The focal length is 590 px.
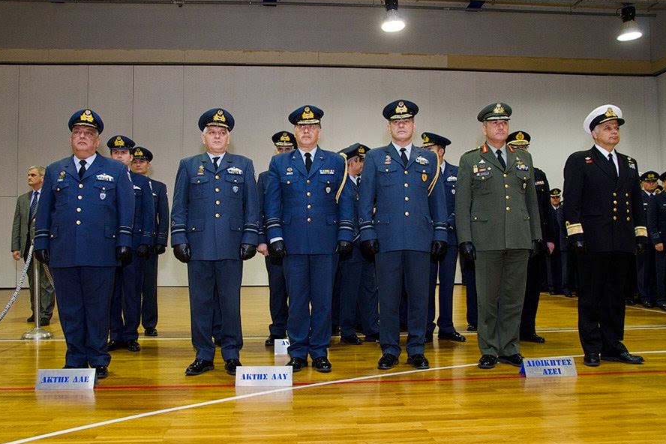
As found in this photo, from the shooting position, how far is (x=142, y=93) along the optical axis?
40.6ft

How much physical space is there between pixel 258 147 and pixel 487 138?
338 inches

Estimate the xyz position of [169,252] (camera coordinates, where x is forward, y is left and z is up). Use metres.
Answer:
(12.23, 3.37, -0.63)

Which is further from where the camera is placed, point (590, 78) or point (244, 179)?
point (590, 78)

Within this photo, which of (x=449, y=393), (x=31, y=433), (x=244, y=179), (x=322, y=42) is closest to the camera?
(x=31, y=433)

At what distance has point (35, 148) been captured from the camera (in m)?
12.3

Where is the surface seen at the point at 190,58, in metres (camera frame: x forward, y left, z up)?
(12.38, 2.99, 3.41)

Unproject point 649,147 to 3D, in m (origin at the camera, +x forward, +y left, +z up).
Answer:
(13.38, -7.15, 1.69)

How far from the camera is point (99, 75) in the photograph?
12319 millimetres

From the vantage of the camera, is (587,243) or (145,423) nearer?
(145,423)

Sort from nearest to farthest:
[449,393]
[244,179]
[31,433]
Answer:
[31,433], [449,393], [244,179]

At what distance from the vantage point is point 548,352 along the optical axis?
490 centimetres

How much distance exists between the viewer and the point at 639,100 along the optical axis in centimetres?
1339

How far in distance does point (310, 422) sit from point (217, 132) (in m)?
2.21

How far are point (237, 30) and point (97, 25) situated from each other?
2877mm

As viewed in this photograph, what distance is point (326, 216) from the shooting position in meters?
4.28

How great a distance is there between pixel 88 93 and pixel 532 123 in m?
9.58

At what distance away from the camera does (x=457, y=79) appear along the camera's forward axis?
12965 millimetres

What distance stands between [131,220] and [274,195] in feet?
3.40

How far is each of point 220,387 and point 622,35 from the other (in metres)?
10.1

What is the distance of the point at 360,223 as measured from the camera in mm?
4285

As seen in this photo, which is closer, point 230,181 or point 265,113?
point 230,181

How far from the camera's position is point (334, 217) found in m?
4.32
